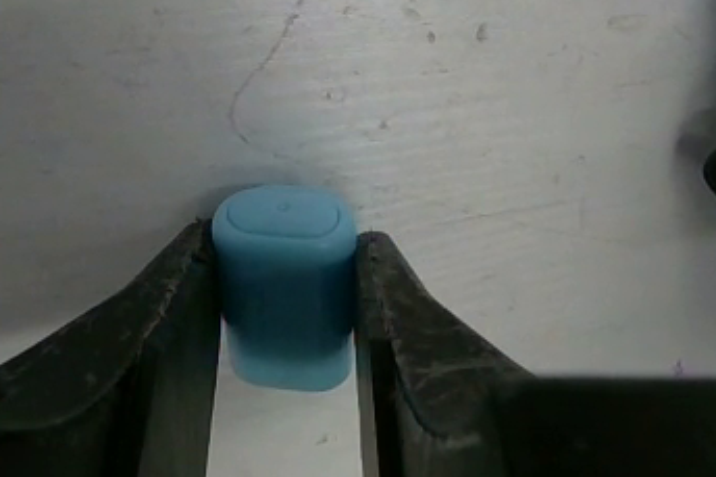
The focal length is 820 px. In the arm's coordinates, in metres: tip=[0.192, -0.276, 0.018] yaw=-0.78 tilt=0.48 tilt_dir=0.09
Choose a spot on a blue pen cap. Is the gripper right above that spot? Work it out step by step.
Blue pen cap: pixel (286, 240)
Where the gripper would land: (290, 247)
Gap right in the picture ≈ -0.004 m
Gap up in the picture ≈ 0.013 m
Picture right, in the arm's axes = (cos(yaw), sin(yaw)) = (cos(-0.78), sin(-0.78)) = (0.711, -0.703)
Picture up, in the arm's axes = (-sin(yaw), cos(yaw)) = (0.703, 0.711)
Move = gap right × picture right + gap up × picture up = -0.004 × (0.711, -0.703) + 0.013 × (0.703, 0.711) = (0.006, 0.012) m
New position = tip + move = (0.192, -0.276) + (0.006, 0.012) = (0.198, -0.264) m
Distance to move = √(0.006² + 0.012²) = 0.013 m
Lined up (within 0.02 m)? 0.013 < 0.02, so yes
